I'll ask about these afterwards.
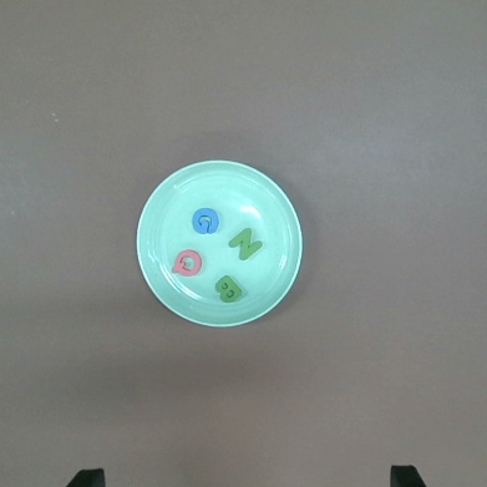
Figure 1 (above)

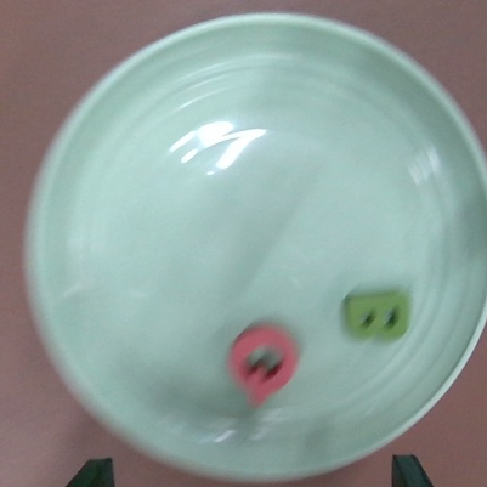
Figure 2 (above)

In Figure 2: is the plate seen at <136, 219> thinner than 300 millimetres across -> Yes.
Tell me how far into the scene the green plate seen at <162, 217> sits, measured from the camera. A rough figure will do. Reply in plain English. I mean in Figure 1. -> The camera is 586 millimetres from the green plate seen at <162, 217>.
